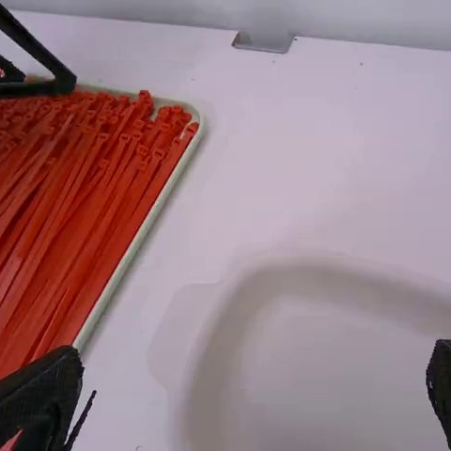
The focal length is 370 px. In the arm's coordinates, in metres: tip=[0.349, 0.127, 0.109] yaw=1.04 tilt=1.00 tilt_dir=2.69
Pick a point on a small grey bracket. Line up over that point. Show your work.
Small grey bracket: pixel (278, 44)
Spot straight below the gripper: (287, 412)
Error right in the picture ≈ 0.009 m (as if seen from straight overhead; perspective puts the point's pixel left of the landing spot)
Error up in the picture ≈ 0.360 m
Picture right, in the arm's axes = (cos(yaw), sin(yaw)) = (cos(1.04), sin(1.04)) = (0.506, 0.862)
Picture up, in the arm's axes = (-sin(yaw), cos(yaw)) = (-0.862, 0.506)
Move = error right · picture right + error up · picture up = 0.009 · (0.506, 0.862) + 0.360 · (-0.862, 0.506) = (-0.306, 0.190) m
Goal = tip + move = (0.349, 0.127) + (-0.306, 0.190) = (0.043, 0.317) m
Length of the move = √((-0.306)² + 0.190²) = 0.360 m
Already lined up (within 0.02 m)? 0.360 ≥ 0.02, so no
